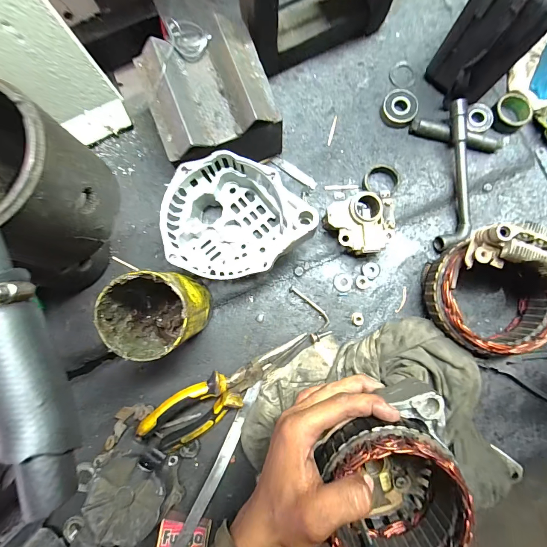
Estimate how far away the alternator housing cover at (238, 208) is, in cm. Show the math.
Opposite edges: (160, 215), (319, 215)
True size across the view ≈ 17.0 cm
Apparent size = 319 − 160 = 159 px
Focal length ≈ 320 px
Depth = focal length × true size ÷ apparent size = 320 × 17.0 ÷ 159 = 34.2 cm
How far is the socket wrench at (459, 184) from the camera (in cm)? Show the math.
Opposite edges: (464, 98), (446, 250)
True size across the view ≈ 17.0 cm
Apparent size = √((464 − 446)² + (250 − 98)²) = 153 px
Depth = focal length × true size ÷ apparent size = 320 × 17.0 ÷ 153 = 35.6 cm
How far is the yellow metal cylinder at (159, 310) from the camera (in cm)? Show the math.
Opposite edges: (93, 314), (210, 314)
True size across the view ≈ 11.6 cm
Apparent size = 210 − 93 = 117 px
Depth = focal length × true size ÷ apparent size = 320 × 11.6 ÷ 117 = 31.7 cm
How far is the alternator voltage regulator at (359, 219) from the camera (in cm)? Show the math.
Opposite edges: (323, 223), (395, 223)
True size across the view ≈ 7.9 cm
Apparent size = 395 − 323 = 72 px
Depth = focal length × true size ÷ apparent size = 320 × 7.9 ÷ 72 = 35.1 cm
